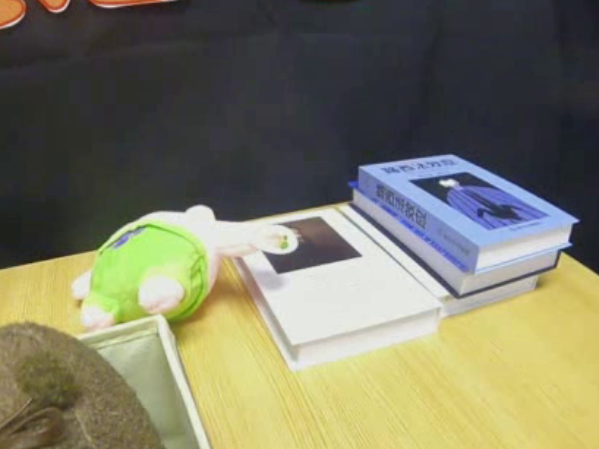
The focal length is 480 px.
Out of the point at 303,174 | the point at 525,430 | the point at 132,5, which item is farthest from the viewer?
the point at 303,174

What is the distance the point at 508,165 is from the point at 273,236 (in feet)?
2.152

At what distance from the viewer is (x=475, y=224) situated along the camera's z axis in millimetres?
478

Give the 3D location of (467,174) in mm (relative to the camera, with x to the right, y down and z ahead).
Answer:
(230, -79, 617)

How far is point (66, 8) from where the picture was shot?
0.564m

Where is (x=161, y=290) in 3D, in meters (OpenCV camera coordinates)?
(-0.118, 0.065, 0.398)

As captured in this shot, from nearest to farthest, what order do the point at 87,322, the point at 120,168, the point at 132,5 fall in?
the point at 87,322, the point at 132,5, the point at 120,168

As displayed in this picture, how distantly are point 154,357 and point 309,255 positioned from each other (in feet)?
1.086

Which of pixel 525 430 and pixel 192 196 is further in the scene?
pixel 192 196

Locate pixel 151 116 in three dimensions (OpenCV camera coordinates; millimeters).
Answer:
(-212, -191, 681)

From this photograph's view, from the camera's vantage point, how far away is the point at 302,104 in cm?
77.2

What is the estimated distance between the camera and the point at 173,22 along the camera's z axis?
638 mm

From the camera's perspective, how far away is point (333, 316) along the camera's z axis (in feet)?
1.439

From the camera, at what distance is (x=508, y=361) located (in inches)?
16.45

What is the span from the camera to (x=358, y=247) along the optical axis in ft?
1.878

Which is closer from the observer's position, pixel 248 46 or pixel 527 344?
pixel 527 344

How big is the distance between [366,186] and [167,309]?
0.342 meters

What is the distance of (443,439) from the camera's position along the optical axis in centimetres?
33.4

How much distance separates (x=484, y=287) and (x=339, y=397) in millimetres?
210

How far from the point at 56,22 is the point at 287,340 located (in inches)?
22.63

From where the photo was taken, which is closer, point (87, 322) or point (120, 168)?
point (87, 322)

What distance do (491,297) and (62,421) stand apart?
478 millimetres

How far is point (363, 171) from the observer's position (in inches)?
25.10
